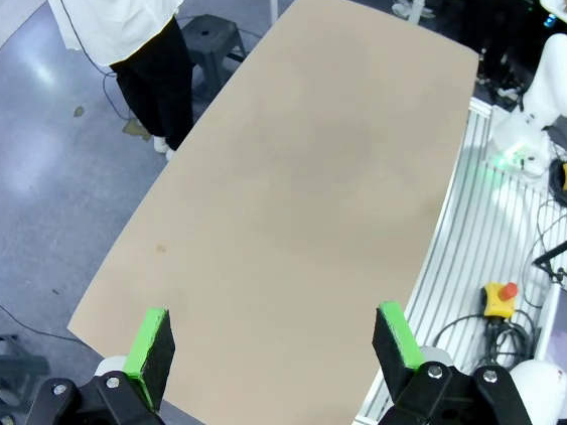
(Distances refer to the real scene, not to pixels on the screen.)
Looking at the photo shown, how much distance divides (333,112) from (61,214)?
5.272 ft

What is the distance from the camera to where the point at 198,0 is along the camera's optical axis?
7.767 ft

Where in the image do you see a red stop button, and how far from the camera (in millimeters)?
[504,294], 739 millimeters

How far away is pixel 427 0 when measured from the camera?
2296 millimetres

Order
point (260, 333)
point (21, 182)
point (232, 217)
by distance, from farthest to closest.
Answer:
point (21, 182) > point (232, 217) > point (260, 333)

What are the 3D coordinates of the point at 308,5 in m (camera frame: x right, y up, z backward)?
(0.083, 0.651, -1.021)

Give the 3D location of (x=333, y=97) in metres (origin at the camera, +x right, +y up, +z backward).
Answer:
(0.126, 0.286, -0.871)

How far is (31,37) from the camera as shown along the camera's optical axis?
236.7cm

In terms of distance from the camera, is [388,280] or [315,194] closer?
[388,280]

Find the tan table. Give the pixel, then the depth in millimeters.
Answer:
(295, 219), 751 millimeters

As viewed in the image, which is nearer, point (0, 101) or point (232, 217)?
point (232, 217)

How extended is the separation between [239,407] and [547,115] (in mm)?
1004

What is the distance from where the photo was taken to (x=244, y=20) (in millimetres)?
2253

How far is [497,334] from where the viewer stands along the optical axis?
2.455 feet

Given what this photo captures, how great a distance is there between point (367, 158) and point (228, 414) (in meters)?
0.610

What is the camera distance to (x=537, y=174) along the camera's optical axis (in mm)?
908

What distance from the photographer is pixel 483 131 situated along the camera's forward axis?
101.0cm

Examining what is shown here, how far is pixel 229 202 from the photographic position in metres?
0.765

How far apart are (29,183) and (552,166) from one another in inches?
99.42
